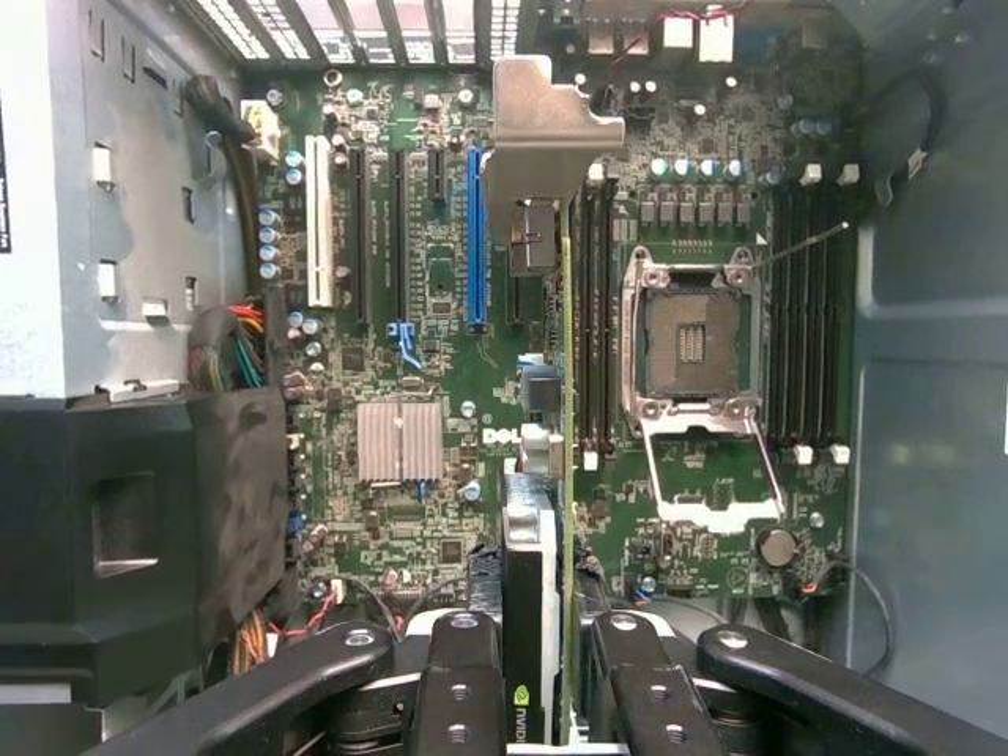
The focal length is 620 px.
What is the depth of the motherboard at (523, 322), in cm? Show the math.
Actual size ≈ 30.4 cm
Opposite edges: (286, 326), (850, 318)
Size in the image = √((850 − 286)² + (326 − 318)²) = 564 px
Distance = focal length × actual size / size in the image = 620 × 30.4 / 564 = 33.4 cm
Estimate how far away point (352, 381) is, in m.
0.333
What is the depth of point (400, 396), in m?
0.334
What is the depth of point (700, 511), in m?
0.294
